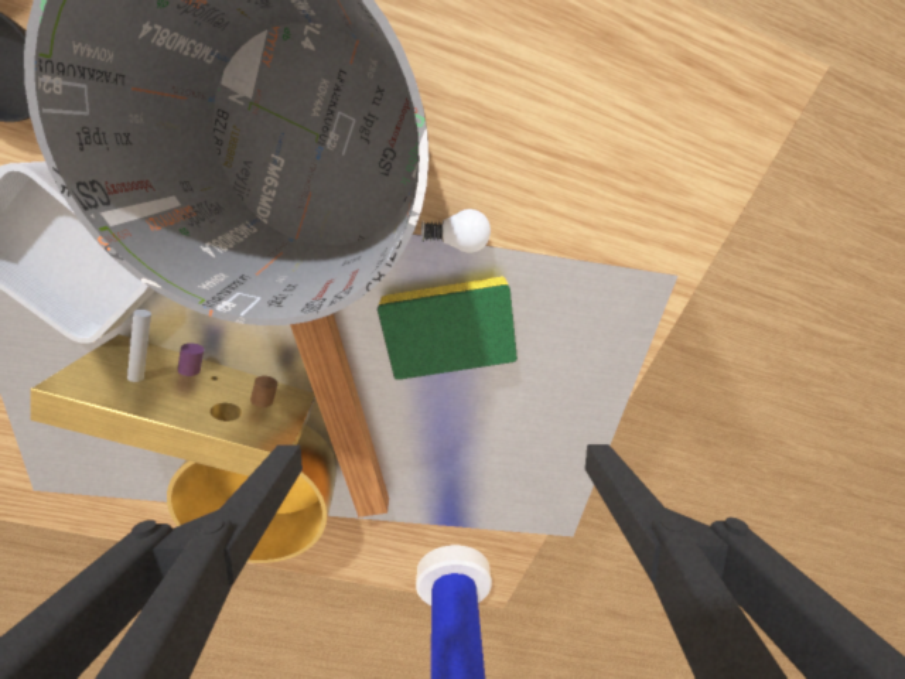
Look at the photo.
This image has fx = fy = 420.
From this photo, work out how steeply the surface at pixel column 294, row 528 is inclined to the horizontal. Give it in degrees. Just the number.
87
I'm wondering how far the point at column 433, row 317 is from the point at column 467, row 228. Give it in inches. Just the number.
3.0
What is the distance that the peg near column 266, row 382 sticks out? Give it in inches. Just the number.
0.8
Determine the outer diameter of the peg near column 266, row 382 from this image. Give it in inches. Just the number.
0.7
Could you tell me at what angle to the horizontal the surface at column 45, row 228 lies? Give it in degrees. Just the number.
0
